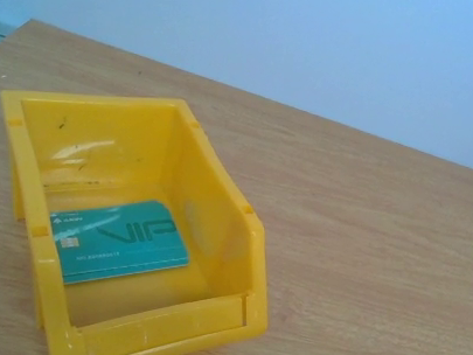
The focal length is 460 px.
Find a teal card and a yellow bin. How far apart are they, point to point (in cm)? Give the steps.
Teal card: at (127, 239), depth ≈ 32.4 cm
Yellow bin: at (85, 152), depth ≈ 32.3 cm
Gap across the image ≈ 6.9 cm
Depth gap = 32.4 − 32.3 = 0.1 cm
Distance = √(gap across the image² + depth gap²) = √(6.9² + 0.1²) = 6.9 cm
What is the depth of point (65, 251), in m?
0.300
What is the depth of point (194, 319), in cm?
25.6
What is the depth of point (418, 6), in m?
0.491
